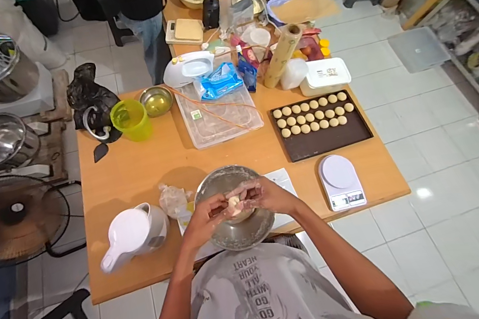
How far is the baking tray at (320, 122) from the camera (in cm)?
94.7
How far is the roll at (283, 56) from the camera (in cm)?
88.4
